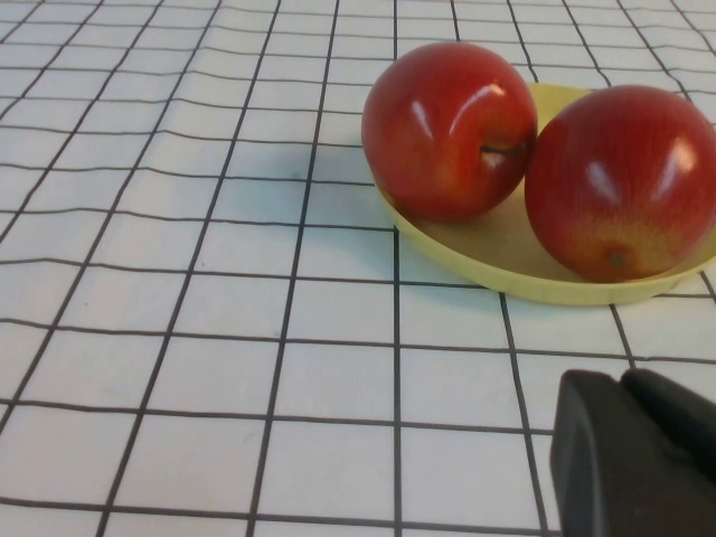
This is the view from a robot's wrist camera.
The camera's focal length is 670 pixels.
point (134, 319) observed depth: 0.301 metres
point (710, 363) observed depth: 0.283 metres
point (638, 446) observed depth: 0.086 metres
